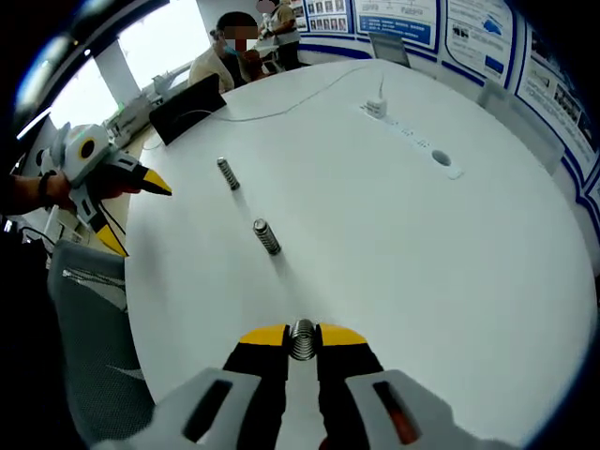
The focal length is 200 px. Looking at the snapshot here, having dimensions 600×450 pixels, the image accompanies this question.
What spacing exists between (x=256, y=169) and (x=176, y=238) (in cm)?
16.9

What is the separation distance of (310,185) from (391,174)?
0.401 ft

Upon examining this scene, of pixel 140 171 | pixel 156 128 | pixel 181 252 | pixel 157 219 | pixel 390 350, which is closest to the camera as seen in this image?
pixel 390 350

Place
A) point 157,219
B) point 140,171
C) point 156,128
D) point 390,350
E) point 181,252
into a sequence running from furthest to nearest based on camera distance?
point 156,128
point 157,219
point 181,252
point 140,171
point 390,350

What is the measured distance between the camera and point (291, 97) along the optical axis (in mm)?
438

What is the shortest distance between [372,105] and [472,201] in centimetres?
26.2

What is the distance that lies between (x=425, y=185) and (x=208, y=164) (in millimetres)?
381

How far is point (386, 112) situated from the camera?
14.02 inches

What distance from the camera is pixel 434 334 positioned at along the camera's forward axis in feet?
0.51

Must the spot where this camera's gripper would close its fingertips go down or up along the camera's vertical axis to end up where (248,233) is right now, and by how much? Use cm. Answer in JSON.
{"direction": "up", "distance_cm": 6.0}

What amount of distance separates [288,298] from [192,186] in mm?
266

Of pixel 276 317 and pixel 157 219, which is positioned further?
pixel 157 219

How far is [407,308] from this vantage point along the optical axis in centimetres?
17.7

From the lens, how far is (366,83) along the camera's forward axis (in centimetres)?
45.8

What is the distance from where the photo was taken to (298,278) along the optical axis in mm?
209

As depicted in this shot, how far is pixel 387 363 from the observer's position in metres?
0.15

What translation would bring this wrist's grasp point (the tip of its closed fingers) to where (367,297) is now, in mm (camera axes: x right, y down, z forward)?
(62, 6, 64)

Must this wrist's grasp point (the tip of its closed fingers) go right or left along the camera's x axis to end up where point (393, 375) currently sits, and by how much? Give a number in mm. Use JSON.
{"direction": "right", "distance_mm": 27}

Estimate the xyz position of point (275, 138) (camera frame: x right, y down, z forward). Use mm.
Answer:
(-54, -178, 342)

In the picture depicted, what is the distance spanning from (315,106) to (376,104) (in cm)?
14.6

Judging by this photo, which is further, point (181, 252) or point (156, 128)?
point (156, 128)

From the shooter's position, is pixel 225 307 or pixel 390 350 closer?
pixel 390 350

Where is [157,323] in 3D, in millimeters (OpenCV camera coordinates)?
(-203, 127, 195)

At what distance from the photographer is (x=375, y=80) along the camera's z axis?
1.568ft

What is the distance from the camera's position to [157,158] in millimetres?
407

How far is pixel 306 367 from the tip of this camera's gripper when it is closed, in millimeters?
81

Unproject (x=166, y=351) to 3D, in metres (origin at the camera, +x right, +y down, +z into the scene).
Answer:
(-0.179, 0.155, 0.175)
